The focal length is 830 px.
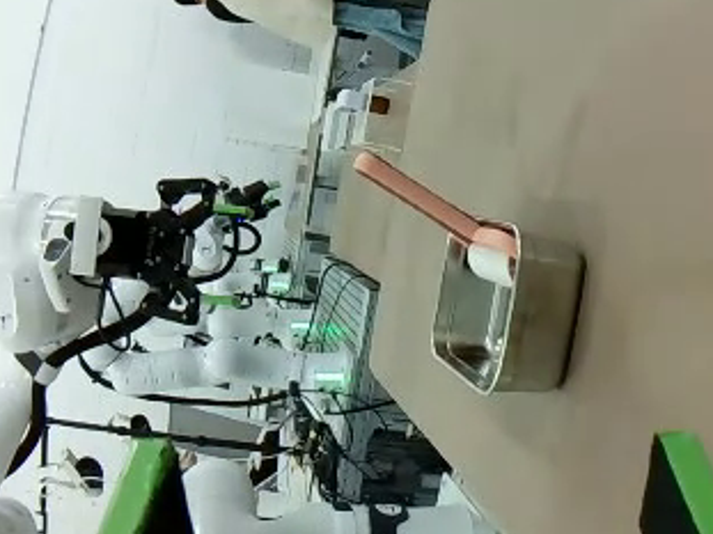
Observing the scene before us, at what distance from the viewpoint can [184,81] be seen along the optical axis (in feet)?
14.189

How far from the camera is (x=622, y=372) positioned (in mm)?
506

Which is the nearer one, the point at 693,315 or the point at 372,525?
the point at 693,315

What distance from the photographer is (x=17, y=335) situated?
853 mm

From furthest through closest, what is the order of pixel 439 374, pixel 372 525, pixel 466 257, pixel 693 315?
pixel 372 525 → pixel 439 374 → pixel 466 257 → pixel 693 315

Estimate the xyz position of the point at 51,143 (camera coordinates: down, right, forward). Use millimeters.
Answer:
(-647, -1639, 4223)

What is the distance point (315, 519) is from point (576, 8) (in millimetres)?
705

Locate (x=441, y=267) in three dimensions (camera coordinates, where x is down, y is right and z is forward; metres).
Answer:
(0.000, 0.097, 0.952)

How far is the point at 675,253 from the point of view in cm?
46.6

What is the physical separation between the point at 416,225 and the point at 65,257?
1.554ft

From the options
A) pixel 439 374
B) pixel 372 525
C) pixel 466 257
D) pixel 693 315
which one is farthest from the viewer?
pixel 372 525

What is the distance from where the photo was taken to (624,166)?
545mm

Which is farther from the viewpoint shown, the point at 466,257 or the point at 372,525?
the point at 372,525

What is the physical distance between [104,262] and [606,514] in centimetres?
53.6

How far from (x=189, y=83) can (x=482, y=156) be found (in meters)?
3.722

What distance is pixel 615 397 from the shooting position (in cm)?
51.0

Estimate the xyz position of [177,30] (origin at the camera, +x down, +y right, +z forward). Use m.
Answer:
(-1.258, -0.977, 4.292)

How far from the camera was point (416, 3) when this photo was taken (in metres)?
3.094

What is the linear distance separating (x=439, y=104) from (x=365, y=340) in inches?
49.04

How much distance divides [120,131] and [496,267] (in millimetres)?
3969

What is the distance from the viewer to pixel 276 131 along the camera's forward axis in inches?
174.75

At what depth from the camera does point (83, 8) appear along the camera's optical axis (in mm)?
4189
